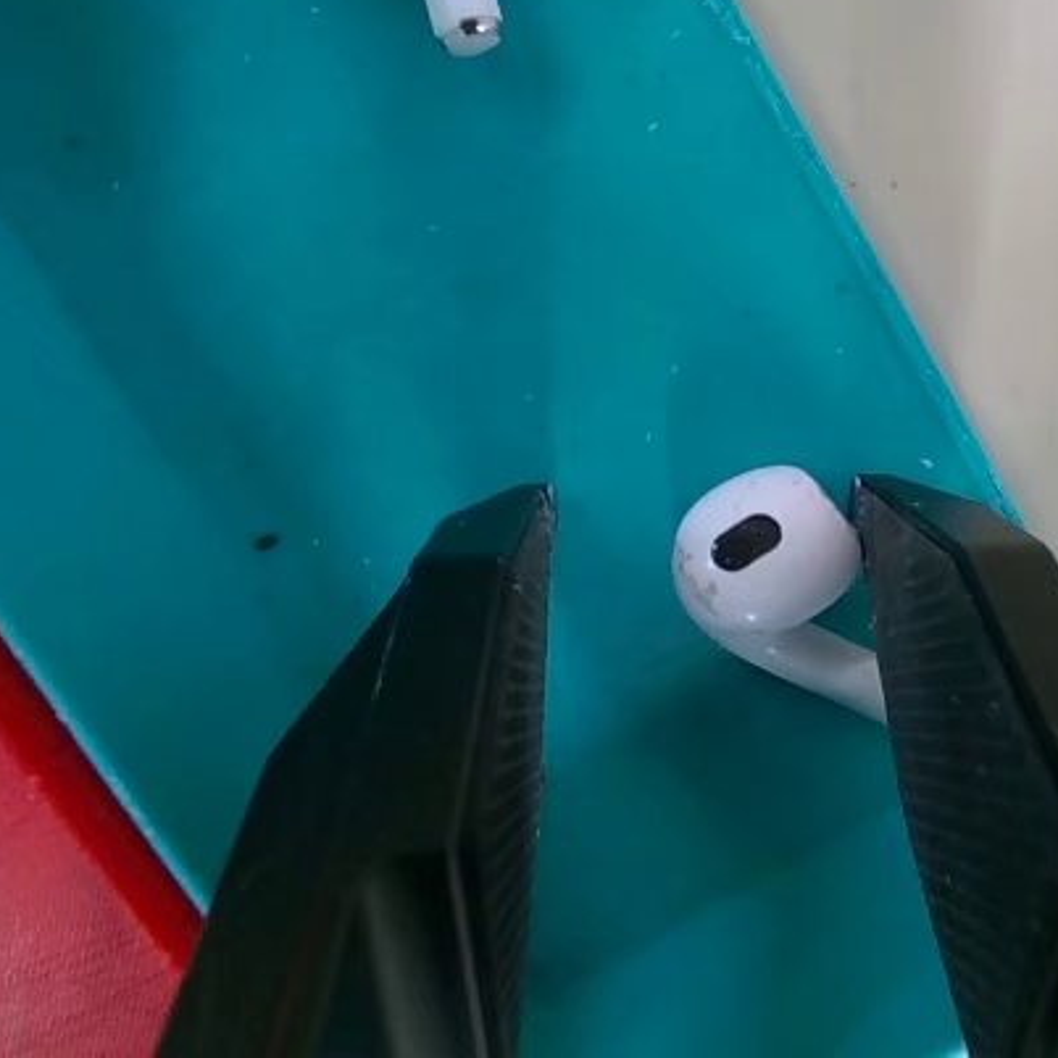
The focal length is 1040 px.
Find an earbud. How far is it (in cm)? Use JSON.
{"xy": [767, 551], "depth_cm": 9.5}
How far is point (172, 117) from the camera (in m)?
0.10
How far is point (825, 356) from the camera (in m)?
0.11
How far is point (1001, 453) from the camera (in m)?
0.12
